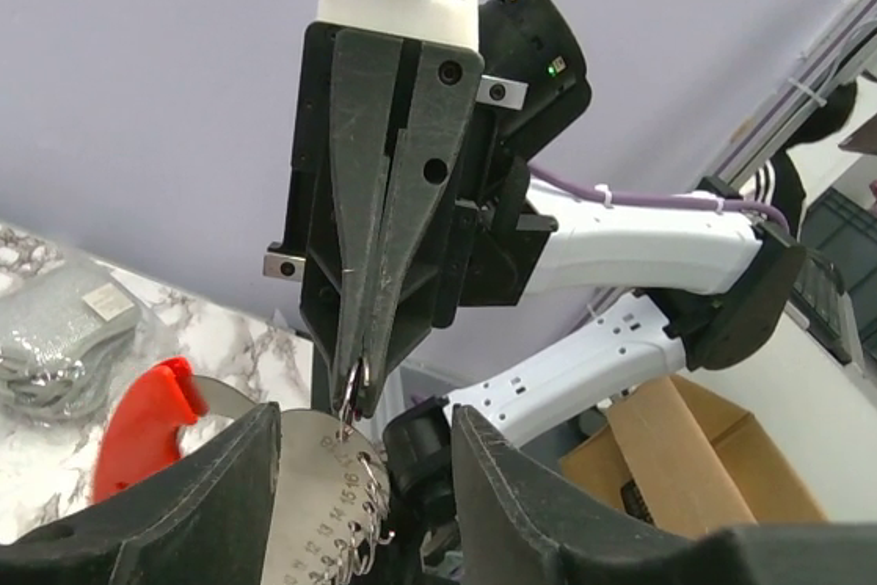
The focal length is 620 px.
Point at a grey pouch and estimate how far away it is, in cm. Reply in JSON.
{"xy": [49, 333], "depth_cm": 49.9}
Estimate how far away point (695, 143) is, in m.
0.694
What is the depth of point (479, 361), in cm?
88.5
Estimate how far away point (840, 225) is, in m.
2.293
